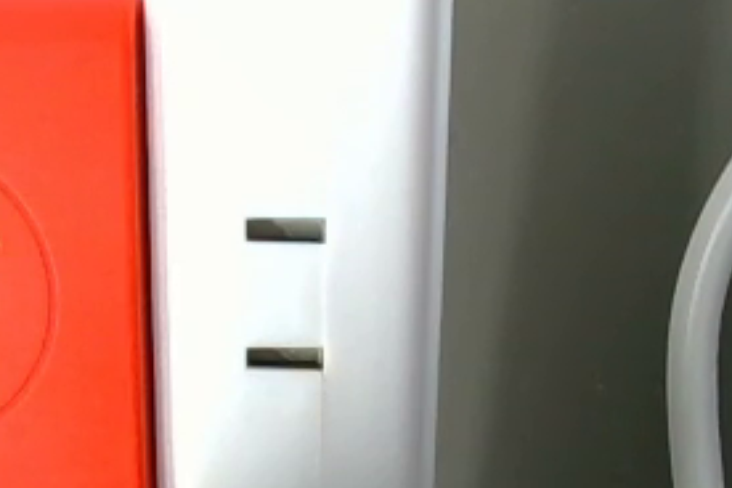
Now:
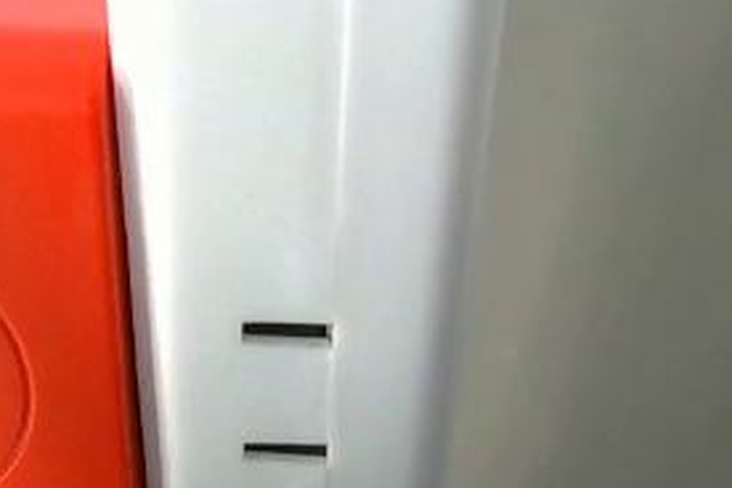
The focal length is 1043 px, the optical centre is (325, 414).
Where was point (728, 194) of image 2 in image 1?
hidden
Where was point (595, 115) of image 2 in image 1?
hidden
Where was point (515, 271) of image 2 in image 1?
hidden
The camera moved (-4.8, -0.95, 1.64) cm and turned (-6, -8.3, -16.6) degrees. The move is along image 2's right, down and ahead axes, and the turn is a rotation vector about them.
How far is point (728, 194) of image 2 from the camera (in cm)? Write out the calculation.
Match in image 1: hidden, so can't triangulate
Depth ≈ 22.3 cm
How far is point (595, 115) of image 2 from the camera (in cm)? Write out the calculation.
Match in image 1: hidden, so can't triangulate
Depth ≈ 26.5 cm
